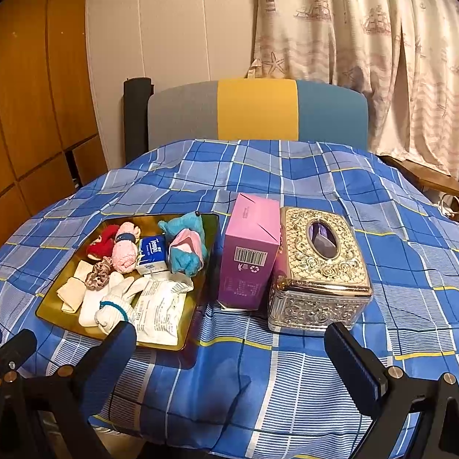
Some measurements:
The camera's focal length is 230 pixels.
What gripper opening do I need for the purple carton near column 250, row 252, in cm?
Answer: My estimate is 5.6 centimetres.
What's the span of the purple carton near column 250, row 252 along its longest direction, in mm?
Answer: My estimate is 149 millimetres.
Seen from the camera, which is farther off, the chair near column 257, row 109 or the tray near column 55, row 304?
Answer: The farther one is the chair.
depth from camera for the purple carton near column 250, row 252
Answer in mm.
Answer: That's 240 millimetres.
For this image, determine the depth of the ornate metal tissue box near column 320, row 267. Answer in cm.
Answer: Somewhere near 23.3 centimetres.
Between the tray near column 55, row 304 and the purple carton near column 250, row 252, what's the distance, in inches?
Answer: Approximately 13.6 inches.
